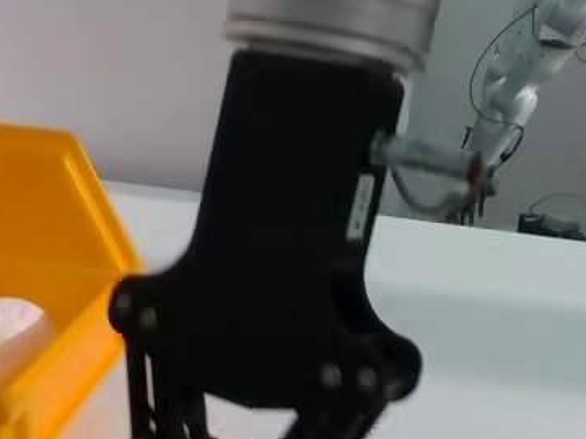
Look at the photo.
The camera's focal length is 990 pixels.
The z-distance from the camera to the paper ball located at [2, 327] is 42.3cm.
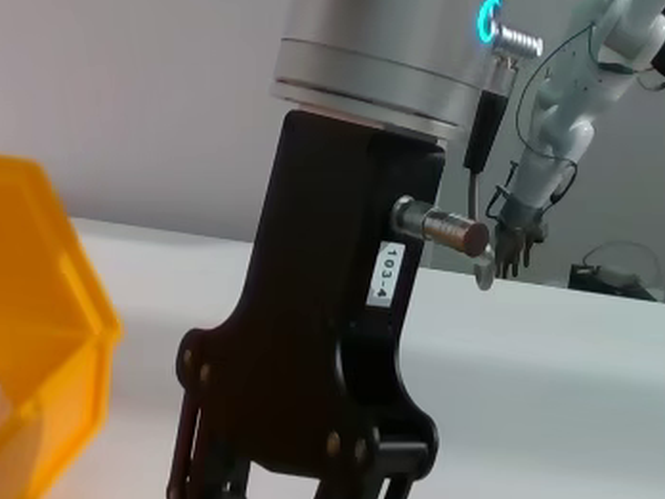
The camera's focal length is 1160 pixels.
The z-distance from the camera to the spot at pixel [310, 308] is 28.2cm.
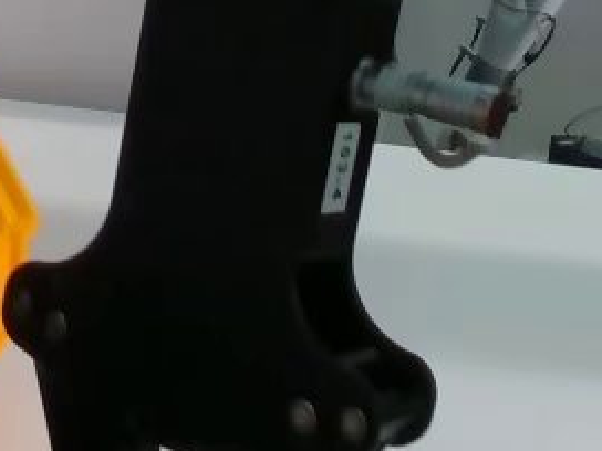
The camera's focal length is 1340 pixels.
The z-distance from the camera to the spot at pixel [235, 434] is 23.2cm.
